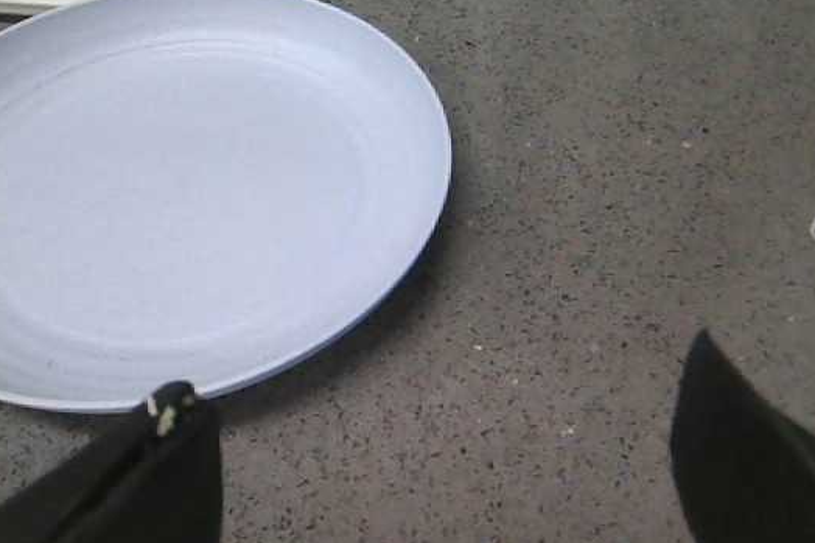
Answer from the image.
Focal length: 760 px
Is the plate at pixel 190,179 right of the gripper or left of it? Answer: Left
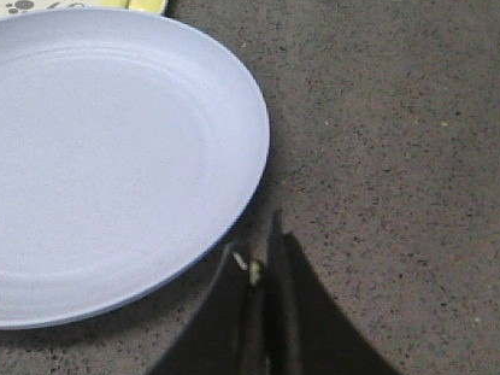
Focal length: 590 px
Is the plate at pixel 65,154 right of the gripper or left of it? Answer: Left
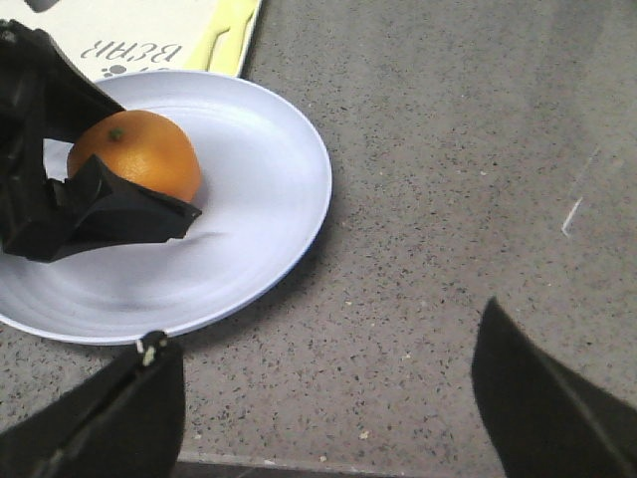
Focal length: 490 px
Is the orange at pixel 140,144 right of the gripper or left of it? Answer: Left
